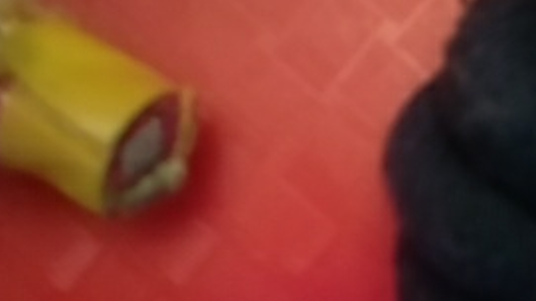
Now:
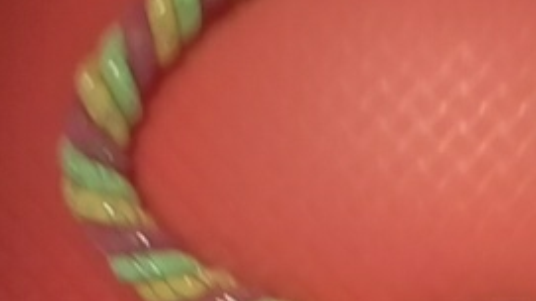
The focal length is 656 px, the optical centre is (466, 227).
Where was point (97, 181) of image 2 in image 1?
out of view
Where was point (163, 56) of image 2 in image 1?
out of view
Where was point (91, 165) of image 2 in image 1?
out of view
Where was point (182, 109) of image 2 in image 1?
out of view
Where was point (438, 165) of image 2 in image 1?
out of view
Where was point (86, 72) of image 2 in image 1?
out of view
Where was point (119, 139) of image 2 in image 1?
out of view
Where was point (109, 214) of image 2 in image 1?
out of view
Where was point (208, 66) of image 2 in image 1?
out of view
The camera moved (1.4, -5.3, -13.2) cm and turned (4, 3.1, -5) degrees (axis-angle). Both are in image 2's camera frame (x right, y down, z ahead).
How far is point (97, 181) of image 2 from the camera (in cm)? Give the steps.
Match in image 1: out of view, so can't triangulate
Depth: about 16.3 cm
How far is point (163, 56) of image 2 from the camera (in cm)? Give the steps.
Match in image 1: out of view, so can't triangulate
Depth: about 17.0 cm
